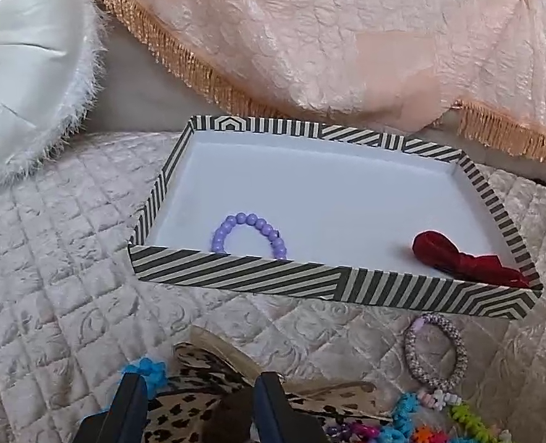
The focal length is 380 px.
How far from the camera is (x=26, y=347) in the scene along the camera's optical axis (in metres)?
0.213

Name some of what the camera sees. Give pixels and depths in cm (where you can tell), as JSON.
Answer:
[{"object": "leopard-print scrunchie", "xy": [190, 409], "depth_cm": 19.1}, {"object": "grey beaded bracelet", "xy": [437, 350]}, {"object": "striped tray", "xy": [325, 284], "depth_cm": 26.1}, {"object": "red bow", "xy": [456, 262], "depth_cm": 29.3}, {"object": "purple bead bracelet", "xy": [247, 235]}, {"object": "blue bracelet", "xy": [145, 370]}]

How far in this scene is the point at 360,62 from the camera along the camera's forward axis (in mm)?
425

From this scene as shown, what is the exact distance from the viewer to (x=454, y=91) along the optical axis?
418 millimetres

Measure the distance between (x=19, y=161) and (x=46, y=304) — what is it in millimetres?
214

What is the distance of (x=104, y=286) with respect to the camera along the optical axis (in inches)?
10.51

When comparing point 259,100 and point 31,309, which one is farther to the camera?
point 259,100

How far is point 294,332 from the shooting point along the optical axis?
0.248 metres

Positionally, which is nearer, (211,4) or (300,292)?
(300,292)

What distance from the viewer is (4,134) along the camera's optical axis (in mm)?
339

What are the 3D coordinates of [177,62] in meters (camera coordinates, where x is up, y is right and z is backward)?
(0.212, -0.115, -0.457)

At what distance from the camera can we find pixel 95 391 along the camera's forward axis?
0.642 ft

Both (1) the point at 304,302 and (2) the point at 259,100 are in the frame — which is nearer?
(1) the point at 304,302

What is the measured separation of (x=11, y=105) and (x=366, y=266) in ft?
1.295

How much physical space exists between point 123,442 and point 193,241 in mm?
237

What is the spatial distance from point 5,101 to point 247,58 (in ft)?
0.901

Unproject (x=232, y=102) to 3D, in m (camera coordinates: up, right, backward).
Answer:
(0.157, -0.048, -0.482)

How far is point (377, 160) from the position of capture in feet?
1.443
